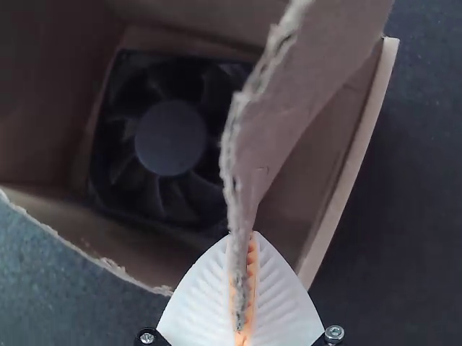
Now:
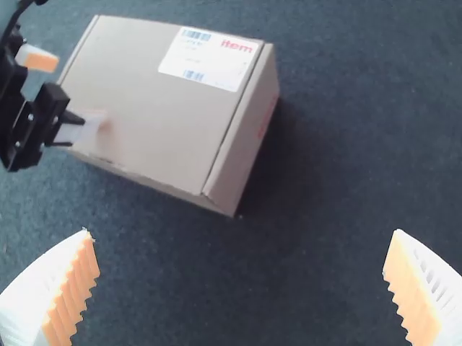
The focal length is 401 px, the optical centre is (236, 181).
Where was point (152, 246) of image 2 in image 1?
hidden
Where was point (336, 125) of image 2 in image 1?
[450, 157]
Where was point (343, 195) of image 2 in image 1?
[446, 267]
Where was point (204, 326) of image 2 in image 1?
out of view
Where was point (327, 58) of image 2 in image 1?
[437, 42]
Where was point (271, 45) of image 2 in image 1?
[397, 48]
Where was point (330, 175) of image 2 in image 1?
[435, 237]
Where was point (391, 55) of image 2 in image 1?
out of view
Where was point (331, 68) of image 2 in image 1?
[444, 60]
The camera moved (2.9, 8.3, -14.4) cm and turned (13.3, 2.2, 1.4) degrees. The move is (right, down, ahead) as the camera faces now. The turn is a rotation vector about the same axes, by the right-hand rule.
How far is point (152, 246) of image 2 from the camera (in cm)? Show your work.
In image 1: hidden, so can't triangulate
Depth by eye ≈ 35.1 cm
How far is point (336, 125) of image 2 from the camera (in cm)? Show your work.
In image 1: (450, 157)
Lens distortion: too large to triangulate
Depth by eye ≈ 35.6 cm
